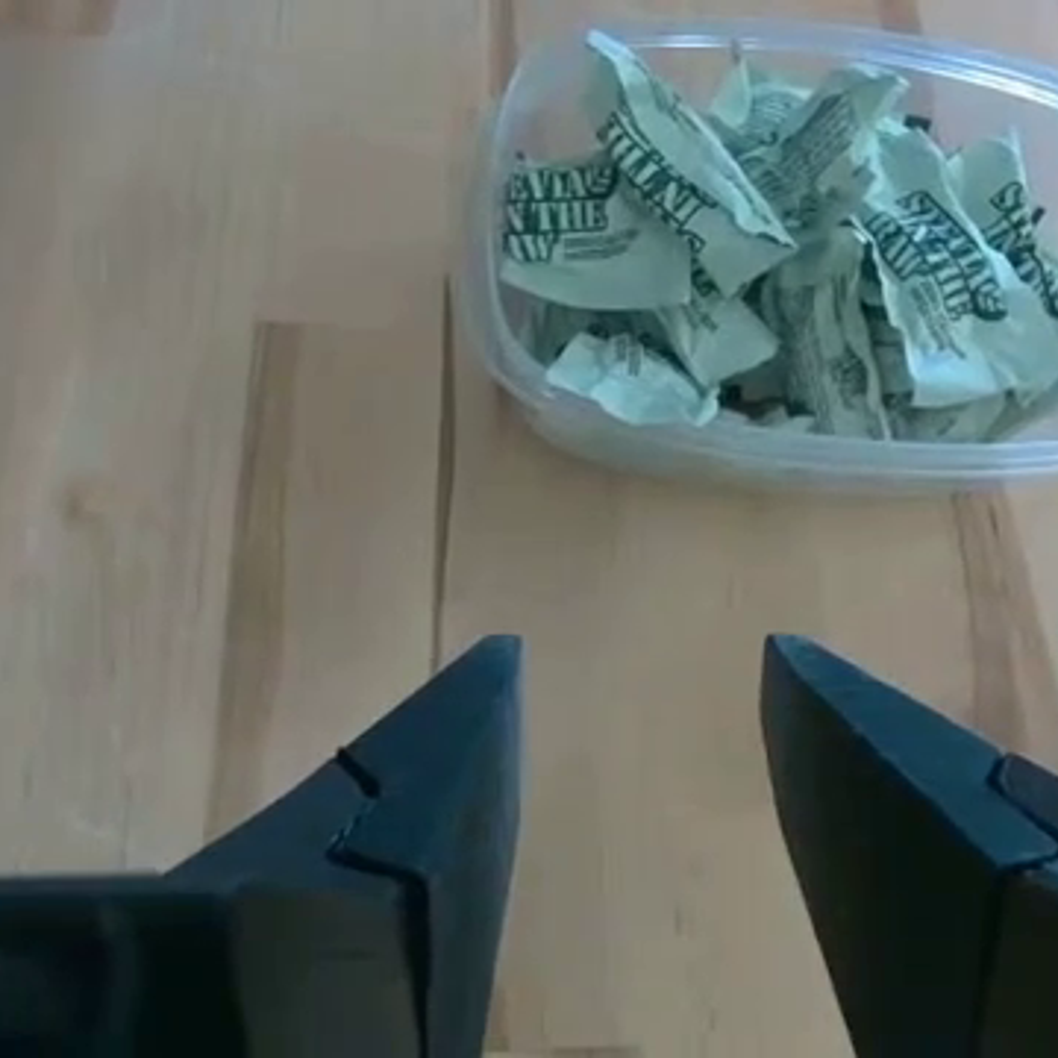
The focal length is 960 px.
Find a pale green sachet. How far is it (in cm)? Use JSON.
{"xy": [692, 189], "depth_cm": 18.7}
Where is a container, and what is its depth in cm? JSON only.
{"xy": [985, 92], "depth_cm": 21.1}
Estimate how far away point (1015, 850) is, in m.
0.06
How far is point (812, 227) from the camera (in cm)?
19.0
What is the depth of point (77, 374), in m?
0.21
